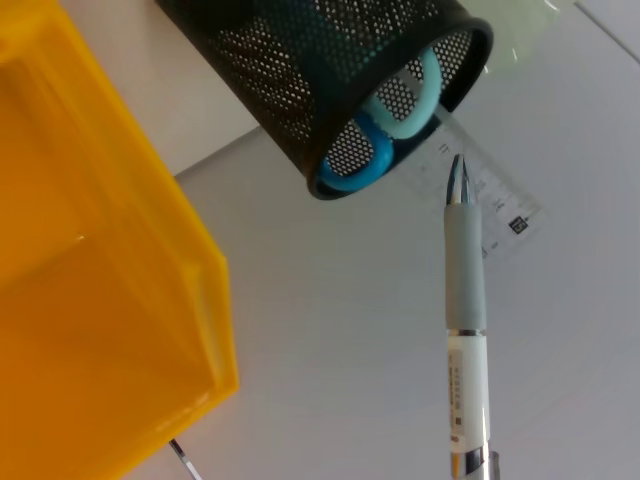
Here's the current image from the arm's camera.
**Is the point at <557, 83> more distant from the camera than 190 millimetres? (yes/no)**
yes

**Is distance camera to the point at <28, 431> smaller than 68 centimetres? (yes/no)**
yes

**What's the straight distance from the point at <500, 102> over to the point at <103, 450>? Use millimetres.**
309 millimetres

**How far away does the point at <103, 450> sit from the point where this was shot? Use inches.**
11.5 inches

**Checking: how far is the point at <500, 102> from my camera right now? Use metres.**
0.397 metres

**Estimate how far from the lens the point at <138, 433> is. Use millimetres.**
296 millimetres

